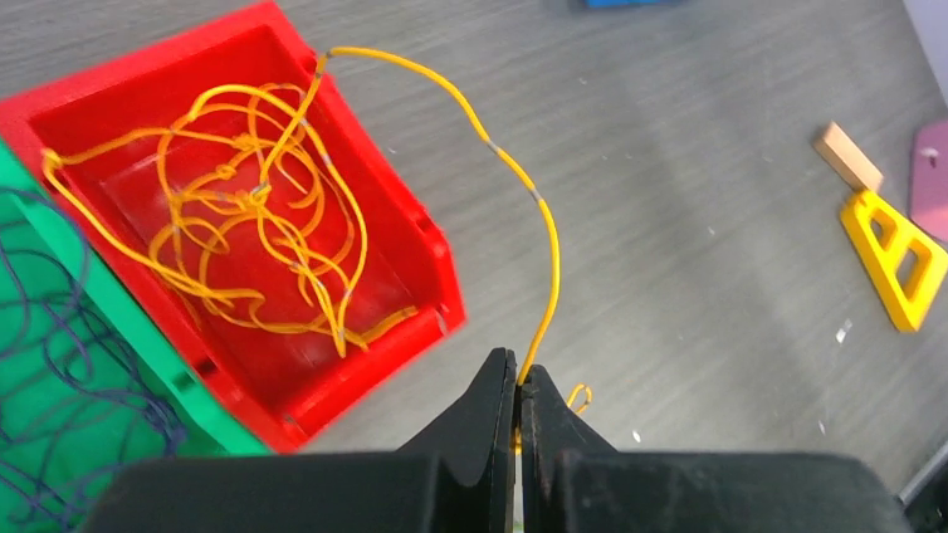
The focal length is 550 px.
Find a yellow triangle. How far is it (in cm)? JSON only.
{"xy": [883, 250], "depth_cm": 49.1}
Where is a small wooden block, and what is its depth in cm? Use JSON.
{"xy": [834, 145], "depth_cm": 48.3}
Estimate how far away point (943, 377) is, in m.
0.53
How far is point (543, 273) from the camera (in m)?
0.37
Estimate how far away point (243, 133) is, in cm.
29.2
